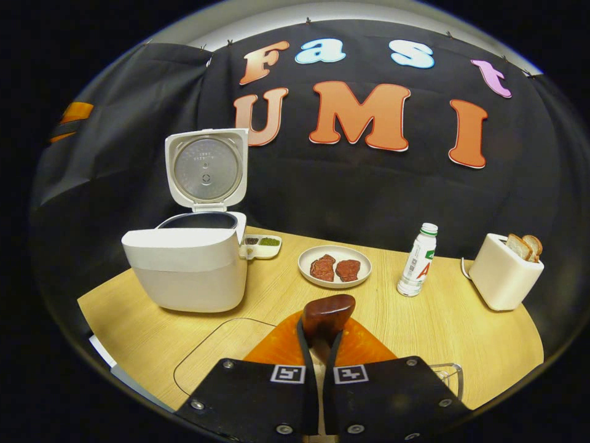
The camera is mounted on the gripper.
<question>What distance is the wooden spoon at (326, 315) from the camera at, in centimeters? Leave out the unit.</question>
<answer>9.5</answer>
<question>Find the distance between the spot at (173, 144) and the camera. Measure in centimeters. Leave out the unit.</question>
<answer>41.5</answer>
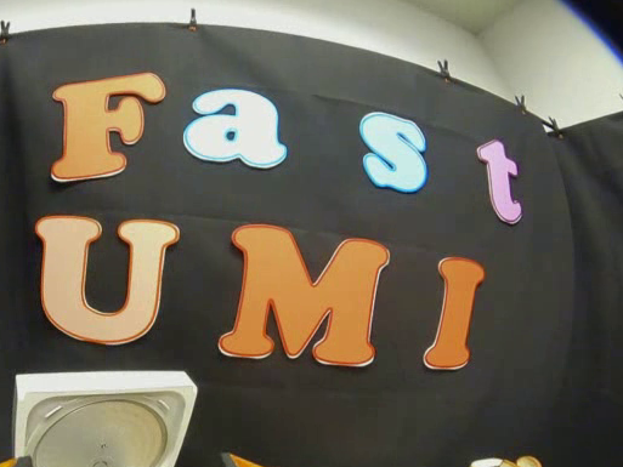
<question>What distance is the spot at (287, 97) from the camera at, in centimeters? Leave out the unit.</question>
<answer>95.9</answer>
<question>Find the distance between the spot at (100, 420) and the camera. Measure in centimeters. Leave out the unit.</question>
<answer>35.9</answer>
